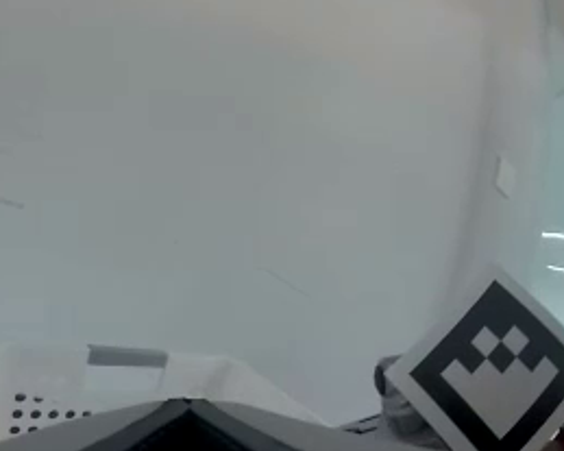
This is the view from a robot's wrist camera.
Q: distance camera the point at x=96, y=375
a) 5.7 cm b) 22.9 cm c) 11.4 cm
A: b
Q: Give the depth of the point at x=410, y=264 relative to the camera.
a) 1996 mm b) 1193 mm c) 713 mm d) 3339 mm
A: c
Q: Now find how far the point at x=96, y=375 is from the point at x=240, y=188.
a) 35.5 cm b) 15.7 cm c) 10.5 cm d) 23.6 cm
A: a
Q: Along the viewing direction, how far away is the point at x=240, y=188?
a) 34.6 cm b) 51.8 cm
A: b
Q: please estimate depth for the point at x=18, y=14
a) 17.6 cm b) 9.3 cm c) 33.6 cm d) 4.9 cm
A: c
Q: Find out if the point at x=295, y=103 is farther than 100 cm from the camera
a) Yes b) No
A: b
